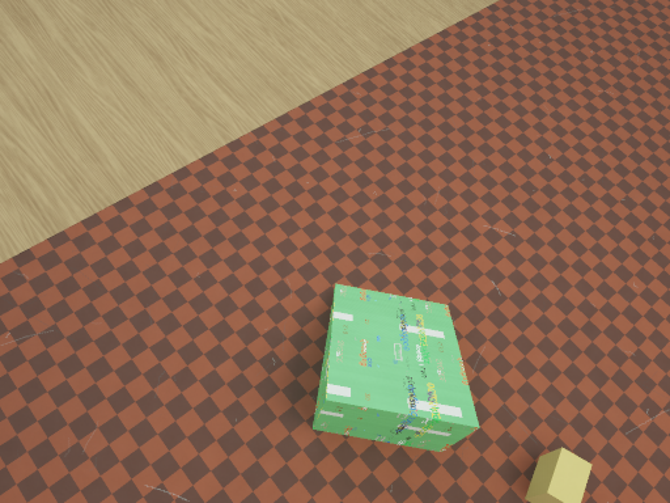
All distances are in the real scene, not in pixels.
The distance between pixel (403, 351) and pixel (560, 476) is 10.7 cm.
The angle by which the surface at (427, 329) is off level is 34 degrees.
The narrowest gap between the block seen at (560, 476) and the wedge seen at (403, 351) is 5.4 cm.
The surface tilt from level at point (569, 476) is 0 degrees.
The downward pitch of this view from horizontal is 60 degrees.
